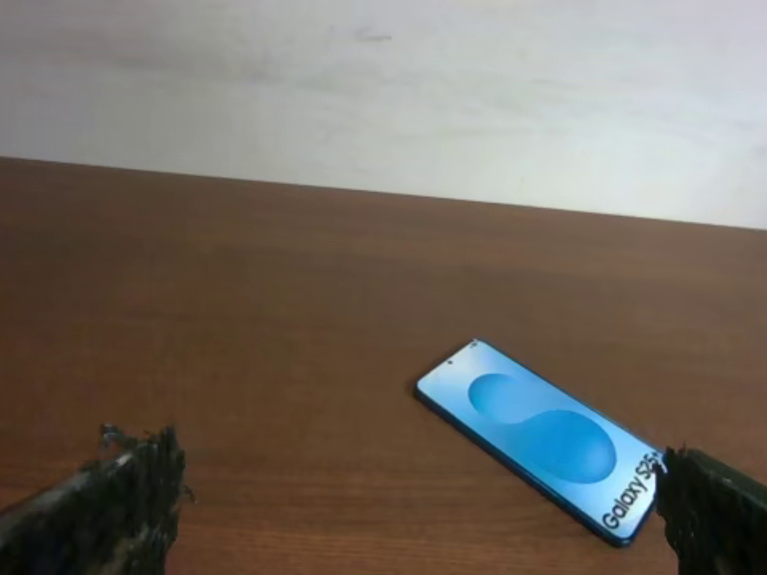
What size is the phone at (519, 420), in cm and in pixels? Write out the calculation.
Actual size ≈ 15.6 cm
Edges: (438, 366), (649, 507)
Apparent size = √((649 − 438)² + (507 − 366)²) = 254 px
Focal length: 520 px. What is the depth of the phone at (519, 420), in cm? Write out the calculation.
Depth = focal length × actual size ÷ apparent size = 520 × 15.6 ÷ 254 = 31.9 cm
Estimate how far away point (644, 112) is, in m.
0.572
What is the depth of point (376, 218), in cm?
56.8
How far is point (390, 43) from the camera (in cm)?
53.3
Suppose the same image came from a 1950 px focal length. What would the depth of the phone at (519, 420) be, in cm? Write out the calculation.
Depth = focal length × actual size ÷ apparent size = 1950 × 15.6 ÷ 254 = 119.8 cm
